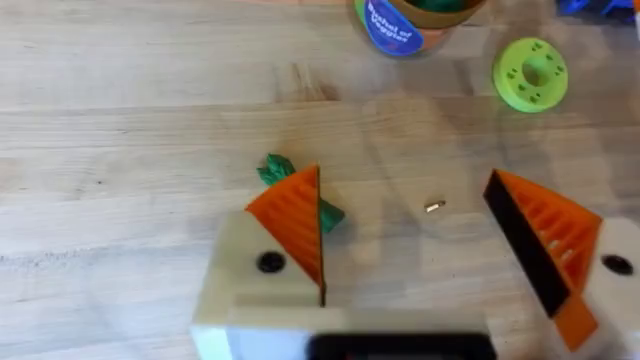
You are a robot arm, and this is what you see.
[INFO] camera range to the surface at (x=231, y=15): 42.1 cm
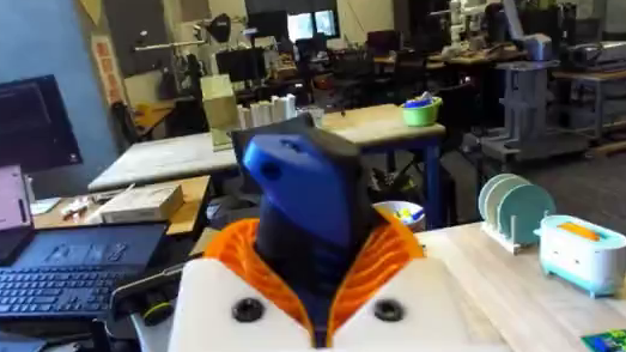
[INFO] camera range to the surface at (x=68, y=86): 278.6 cm
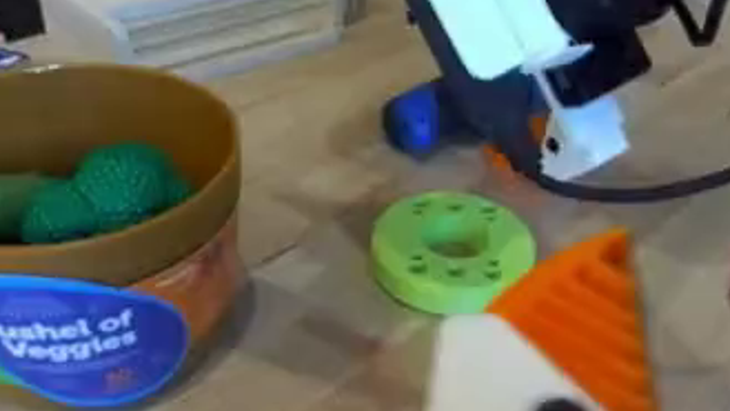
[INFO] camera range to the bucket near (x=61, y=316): 31.2 cm
